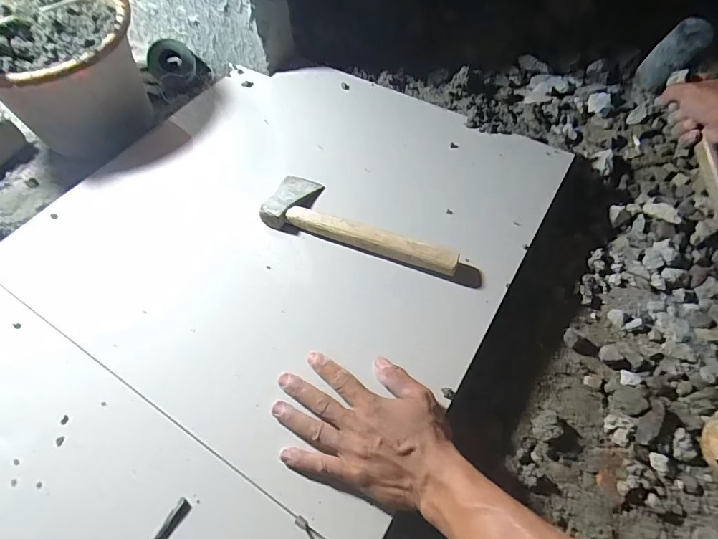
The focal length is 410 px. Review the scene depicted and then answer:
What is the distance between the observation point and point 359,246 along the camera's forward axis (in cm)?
51.7

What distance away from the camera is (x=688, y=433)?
0.438 metres

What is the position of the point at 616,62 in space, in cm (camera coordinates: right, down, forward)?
(46.6, -37.4, 74.1)

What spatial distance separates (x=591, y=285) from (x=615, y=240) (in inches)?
3.59

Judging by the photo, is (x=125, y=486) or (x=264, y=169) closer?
(x=125, y=486)

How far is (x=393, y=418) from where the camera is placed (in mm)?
390

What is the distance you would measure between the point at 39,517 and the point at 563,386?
548 mm

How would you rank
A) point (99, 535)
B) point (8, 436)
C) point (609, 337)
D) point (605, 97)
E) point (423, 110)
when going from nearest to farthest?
point (99, 535) < point (8, 436) < point (609, 337) < point (423, 110) < point (605, 97)

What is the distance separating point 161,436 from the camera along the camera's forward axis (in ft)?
1.352

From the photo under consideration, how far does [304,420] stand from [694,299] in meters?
0.516

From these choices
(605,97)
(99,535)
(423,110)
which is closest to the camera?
(99,535)

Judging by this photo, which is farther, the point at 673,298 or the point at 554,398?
the point at 673,298

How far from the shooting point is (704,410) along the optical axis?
45.5 centimetres

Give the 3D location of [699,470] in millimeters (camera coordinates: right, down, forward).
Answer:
(355, 210, 427)

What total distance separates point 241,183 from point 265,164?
0.195ft

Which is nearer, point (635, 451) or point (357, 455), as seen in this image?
point (357, 455)

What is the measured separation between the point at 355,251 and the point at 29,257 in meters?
0.416

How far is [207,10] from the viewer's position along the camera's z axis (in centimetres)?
70.1

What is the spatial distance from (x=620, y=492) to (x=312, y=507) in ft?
1.037

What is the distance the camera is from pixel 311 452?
0.396 meters

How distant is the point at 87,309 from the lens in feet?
1.589

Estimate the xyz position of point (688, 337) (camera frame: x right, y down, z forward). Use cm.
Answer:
(40.4, 8.3, 50.3)

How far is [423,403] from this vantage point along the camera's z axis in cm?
39.7
